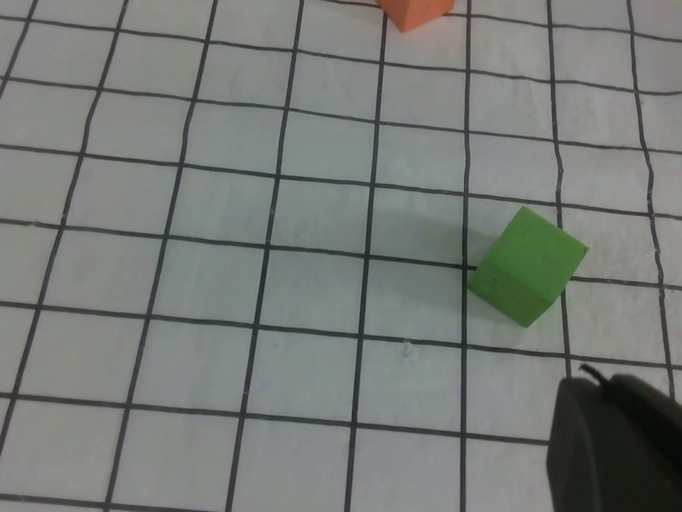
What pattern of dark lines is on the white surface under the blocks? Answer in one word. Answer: Grid
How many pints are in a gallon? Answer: 8 pints
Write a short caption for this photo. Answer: Two colored blocks sit on a white surface marked with a black grid.
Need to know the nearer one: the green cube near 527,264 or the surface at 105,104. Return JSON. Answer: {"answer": "green cube near 527,264"}
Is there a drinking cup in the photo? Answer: No, there isn't one.
